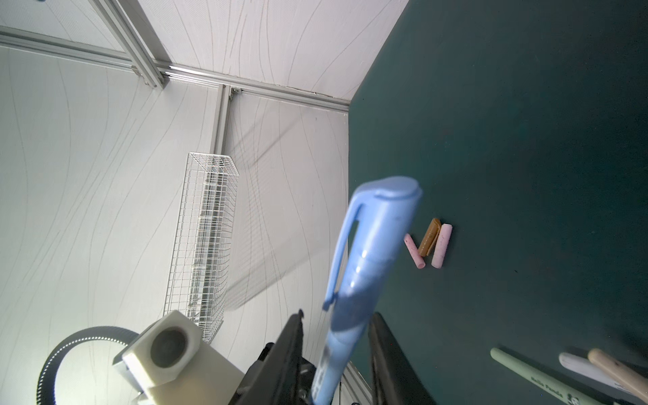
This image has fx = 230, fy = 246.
Figure out whether the spot at (x=468, y=54) or the spot at (x=89, y=247) is nearer the camera. Answer in a sentence.
Answer: The spot at (x=468, y=54) is in front.
Figure out whether the spot at (x=471, y=16) or the spot at (x=73, y=210) is nearer the camera. Answer in a sentence.
Answer: The spot at (x=471, y=16) is in front.
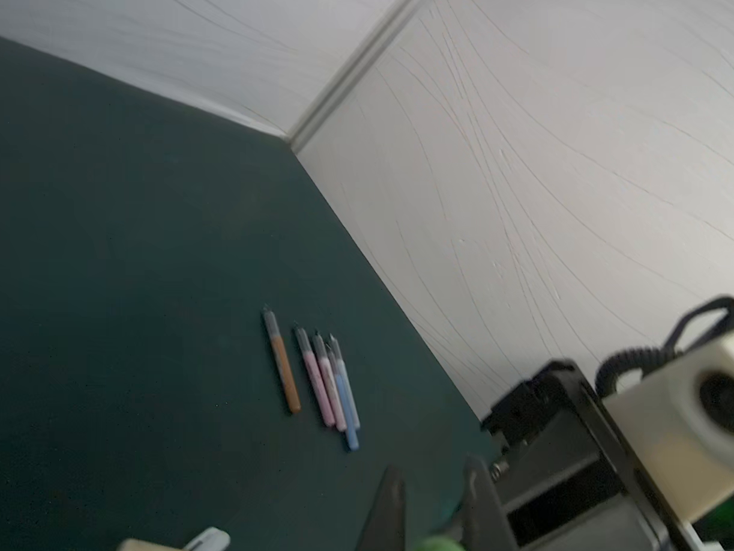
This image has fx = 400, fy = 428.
Figure out whether the spot at (x=485, y=249) or the spot at (x=66, y=454) is nearer the camera. Answer in a sentence.
Answer: The spot at (x=66, y=454) is in front.
Figure out whether the spot at (x=524, y=233) or the spot at (x=697, y=359) is nearer the camera. Answer in a sentence.
Answer: The spot at (x=697, y=359) is in front.
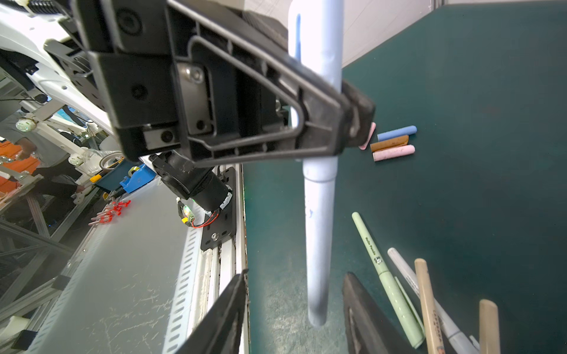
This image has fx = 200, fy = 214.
Figure out whether the spot at (x=156, y=223) or the spot at (x=127, y=54) is nearer the camera. Answer in a sentence.
Answer: The spot at (x=127, y=54) is in front.
Figure out whether the spot at (x=193, y=219) or the spot at (x=523, y=234) is nearer the camera. Answer in a sentence.
Answer: The spot at (x=523, y=234) is in front.
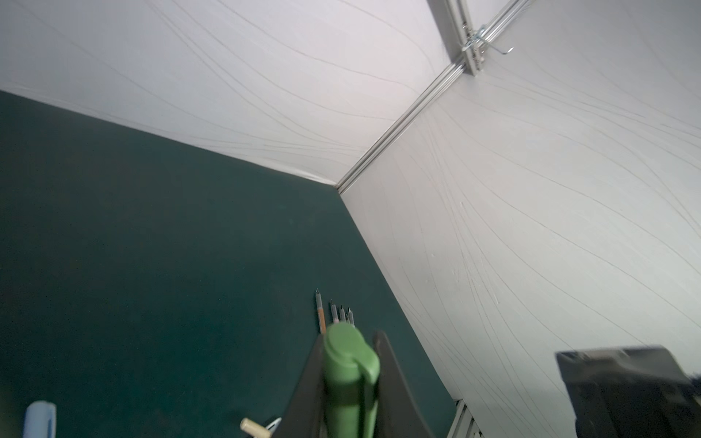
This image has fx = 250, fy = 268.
Figure out whether the spot at (x=134, y=254) or the spot at (x=478, y=168) is nearer the camera. Answer in a sentence.
Answer: The spot at (x=134, y=254) is in front.
Figure out whether the spot at (x=543, y=216) or the spot at (x=215, y=402) is nearer the camera. Answer in a sentence.
Answer: The spot at (x=215, y=402) is in front.
